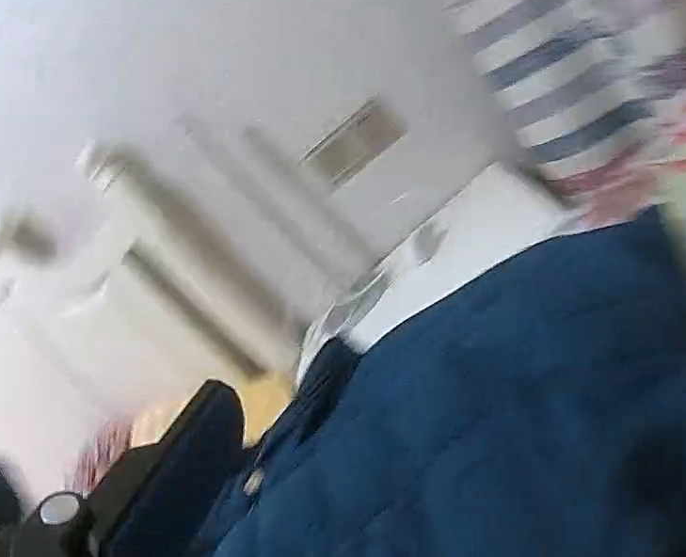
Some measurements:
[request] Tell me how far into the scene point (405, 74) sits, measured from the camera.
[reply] 102.4cm or so.
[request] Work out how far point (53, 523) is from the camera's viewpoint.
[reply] I'd say 7.2cm.
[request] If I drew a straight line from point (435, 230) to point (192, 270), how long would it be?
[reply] Somewhere around 47.4cm.
